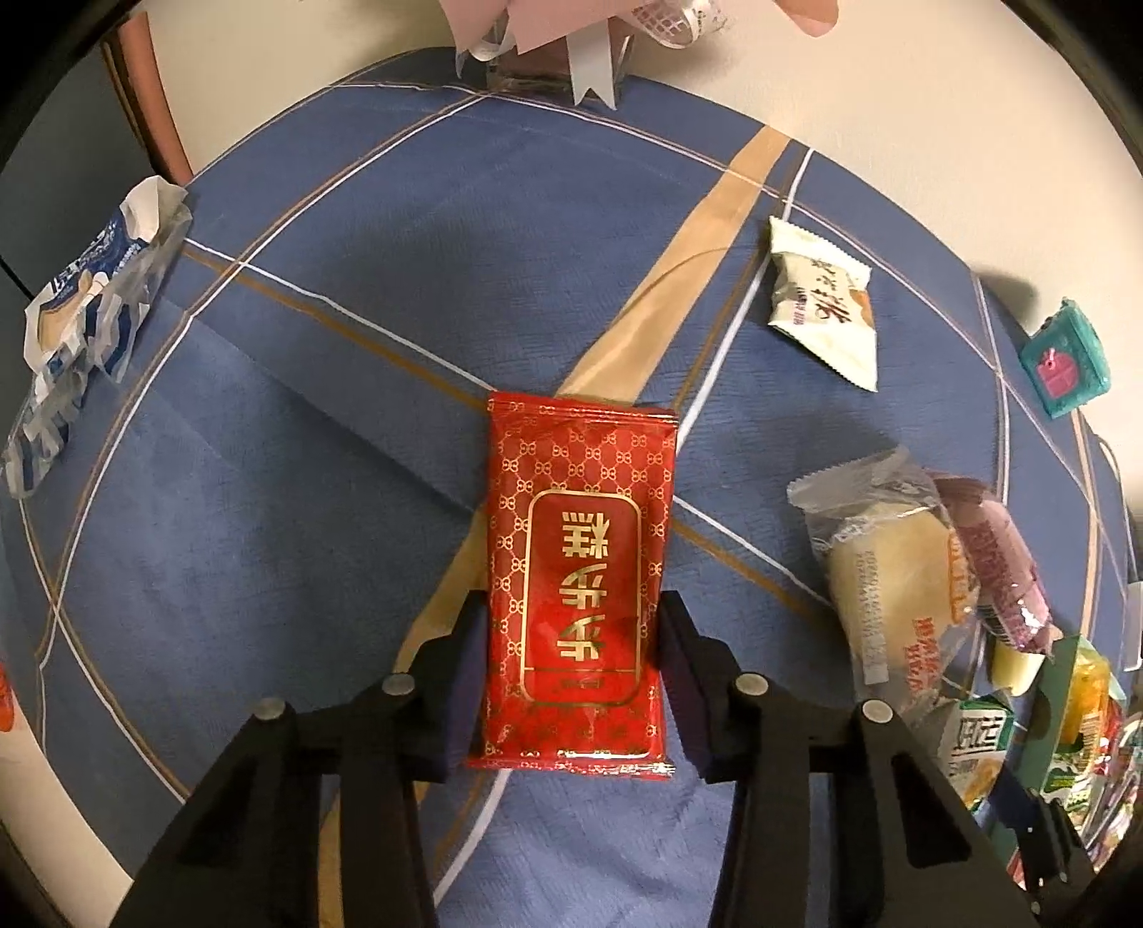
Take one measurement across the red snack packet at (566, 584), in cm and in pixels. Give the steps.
True size ≈ 4.5 cm
Endpoints: (489, 580), (659, 589)
Apparent size = √((659 − 489)² + (589 − 580)²) = 170 px
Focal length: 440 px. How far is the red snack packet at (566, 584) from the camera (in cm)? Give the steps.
Depth = focal length × true size ÷ apparent size = 440 × 4.5 ÷ 170 = 11.6 cm
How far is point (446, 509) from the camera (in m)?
0.132
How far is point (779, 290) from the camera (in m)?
0.166
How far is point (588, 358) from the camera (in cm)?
15.3
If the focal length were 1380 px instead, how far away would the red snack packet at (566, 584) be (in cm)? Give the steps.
Depth = focal length × true size ÷ apparent size = 1380 × 4.5 ÷ 170 = 36.5 cm
